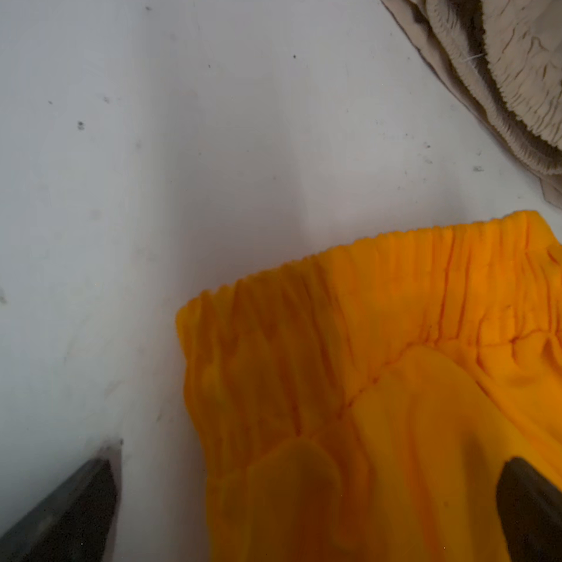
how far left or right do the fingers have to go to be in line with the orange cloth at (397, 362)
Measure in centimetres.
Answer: right: 2.8 cm
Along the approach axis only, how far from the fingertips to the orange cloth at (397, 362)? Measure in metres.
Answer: ~0.030 m
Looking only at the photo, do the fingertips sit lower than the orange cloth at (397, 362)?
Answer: yes
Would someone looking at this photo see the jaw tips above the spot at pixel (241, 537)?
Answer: yes
